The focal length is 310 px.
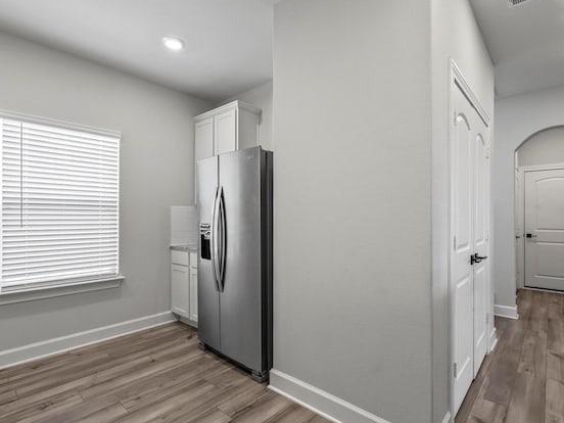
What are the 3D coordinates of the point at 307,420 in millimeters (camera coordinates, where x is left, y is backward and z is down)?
(-158, -1935, 1301)

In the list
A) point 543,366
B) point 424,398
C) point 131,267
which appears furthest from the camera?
point 131,267

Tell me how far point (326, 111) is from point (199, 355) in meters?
2.41

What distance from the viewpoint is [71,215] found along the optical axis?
3.17 m

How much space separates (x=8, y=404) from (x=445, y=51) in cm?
364

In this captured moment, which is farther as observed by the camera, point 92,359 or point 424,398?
point 92,359

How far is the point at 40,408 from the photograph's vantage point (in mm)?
2175

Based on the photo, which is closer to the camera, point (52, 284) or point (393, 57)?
point (393, 57)

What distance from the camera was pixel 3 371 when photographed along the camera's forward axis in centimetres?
270

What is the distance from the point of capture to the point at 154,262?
3770mm

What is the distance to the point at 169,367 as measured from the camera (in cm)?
269

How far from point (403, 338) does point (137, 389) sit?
6.46ft

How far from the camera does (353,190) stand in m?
1.85

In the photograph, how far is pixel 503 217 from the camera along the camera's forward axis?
3.95m

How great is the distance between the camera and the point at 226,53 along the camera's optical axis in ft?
10.1

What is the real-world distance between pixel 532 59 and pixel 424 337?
3.17 meters

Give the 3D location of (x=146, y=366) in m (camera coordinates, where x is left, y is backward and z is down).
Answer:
(1.16, -2.72, 1.33)

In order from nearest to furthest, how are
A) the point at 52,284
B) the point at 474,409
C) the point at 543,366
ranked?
the point at 474,409 → the point at 543,366 → the point at 52,284

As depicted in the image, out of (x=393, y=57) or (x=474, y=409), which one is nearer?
(x=393, y=57)

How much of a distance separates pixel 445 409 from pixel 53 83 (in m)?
4.11

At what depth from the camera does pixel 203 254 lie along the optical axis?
2953 millimetres

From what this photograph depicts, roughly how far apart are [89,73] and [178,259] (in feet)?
7.14

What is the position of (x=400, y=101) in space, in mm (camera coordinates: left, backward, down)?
(-633, -1647, -588)
